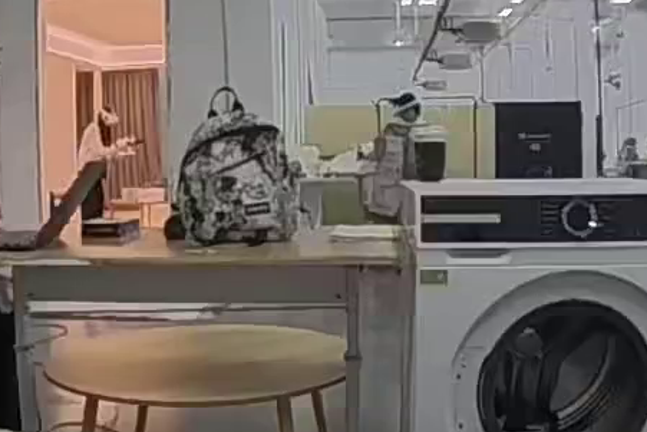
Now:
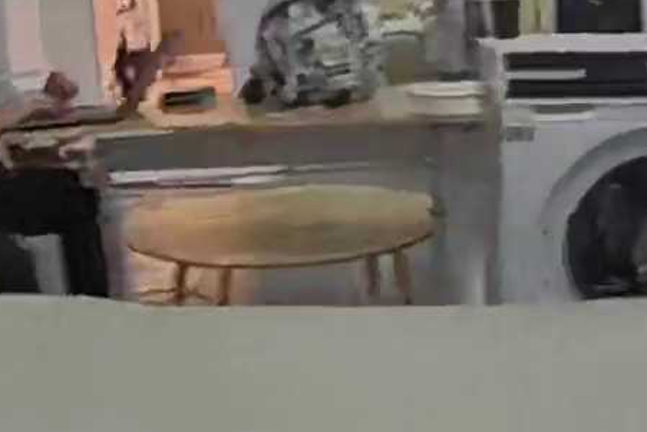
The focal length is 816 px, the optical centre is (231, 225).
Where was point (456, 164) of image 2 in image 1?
[372, 306]
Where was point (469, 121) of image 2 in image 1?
[385, 263]
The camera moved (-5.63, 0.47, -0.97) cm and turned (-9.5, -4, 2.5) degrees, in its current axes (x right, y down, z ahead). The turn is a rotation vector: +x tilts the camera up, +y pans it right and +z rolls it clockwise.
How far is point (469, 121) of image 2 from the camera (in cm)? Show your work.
Match in image 1: (385, 263)
Lens distortion: too large to triangulate
Estimated depth: about 148.4 cm
